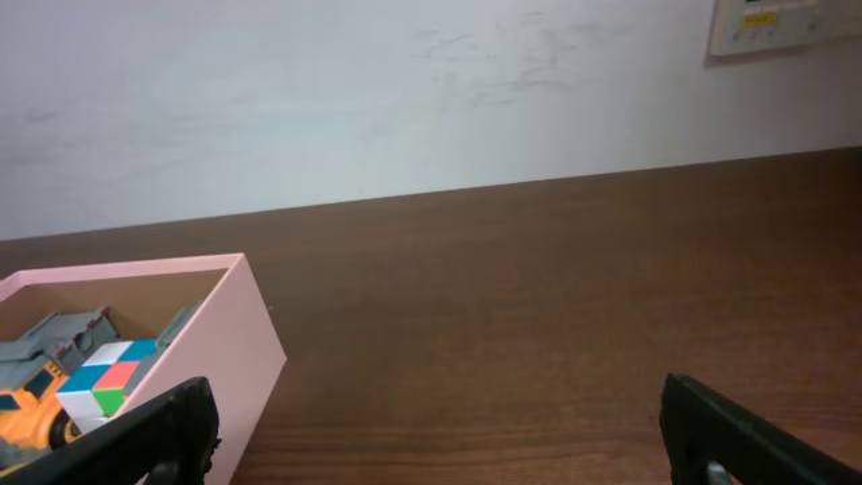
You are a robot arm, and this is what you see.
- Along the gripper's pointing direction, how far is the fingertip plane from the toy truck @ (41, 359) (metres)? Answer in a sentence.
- Looking down the gripper's axis, the fingertips are behind the toy truck @ (41, 359) by 0.157 m.
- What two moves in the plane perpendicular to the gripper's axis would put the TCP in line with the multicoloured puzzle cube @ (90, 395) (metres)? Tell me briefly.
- Move the gripper 0.220 m left and 0.138 m down.
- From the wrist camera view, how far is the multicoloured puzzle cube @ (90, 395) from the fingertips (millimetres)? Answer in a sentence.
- The gap from the gripper tips to the multicoloured puzzle cube @ (90, 395) is around 296 mm.
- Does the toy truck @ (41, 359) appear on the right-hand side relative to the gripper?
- No
